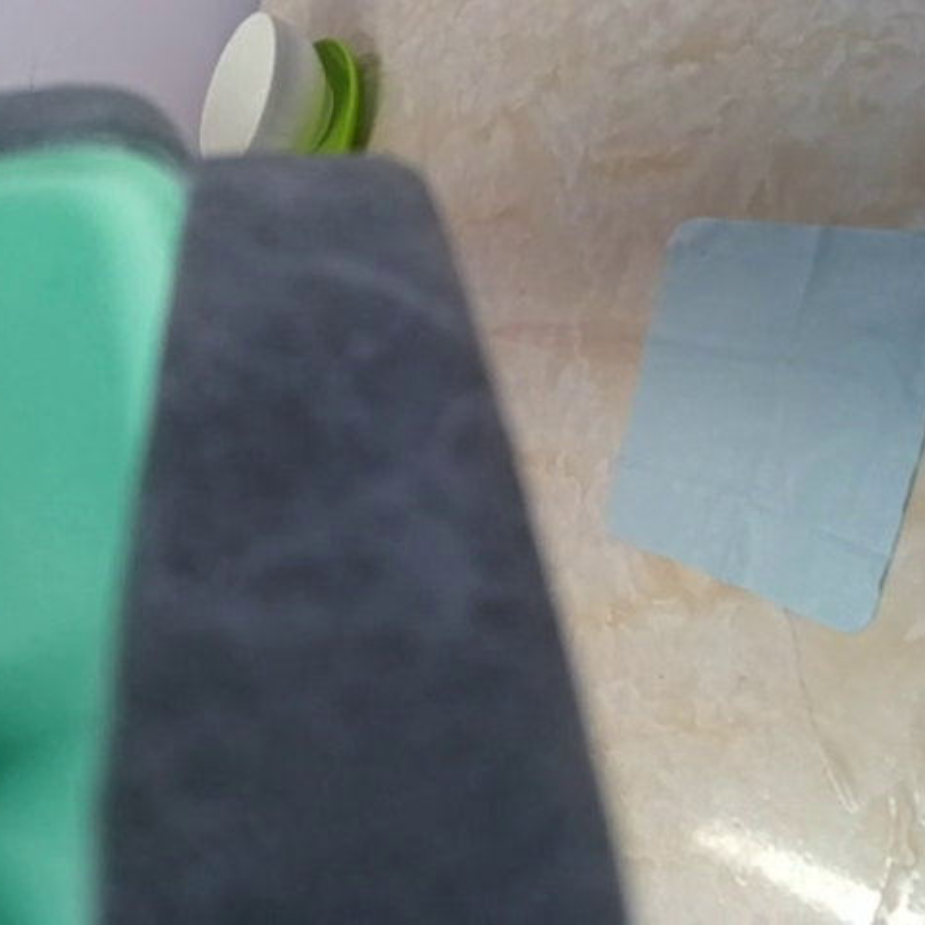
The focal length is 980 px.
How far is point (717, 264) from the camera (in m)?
0.381
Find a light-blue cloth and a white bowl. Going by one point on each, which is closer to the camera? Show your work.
Light-blue cloth: at (783, 399), depth ≈ 34.8 cm
White bowl: at (268, 97), depth ≈ 61.9 cm
Depths: 34.8 < 61.9
Closer to the camera: light-blue cloth
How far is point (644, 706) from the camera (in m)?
0.385
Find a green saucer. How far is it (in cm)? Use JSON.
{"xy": [338, 58], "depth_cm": 64.9}
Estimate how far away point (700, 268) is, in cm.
38.9
